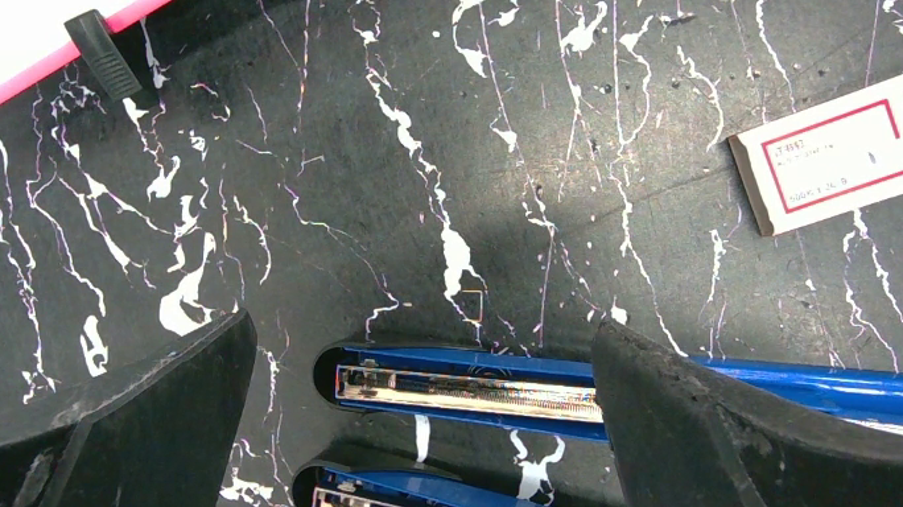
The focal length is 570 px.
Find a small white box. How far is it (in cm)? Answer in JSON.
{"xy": [883, 141], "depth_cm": 19.3}
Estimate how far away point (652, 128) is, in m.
0.217
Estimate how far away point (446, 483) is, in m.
0.233
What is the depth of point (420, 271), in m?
0.238
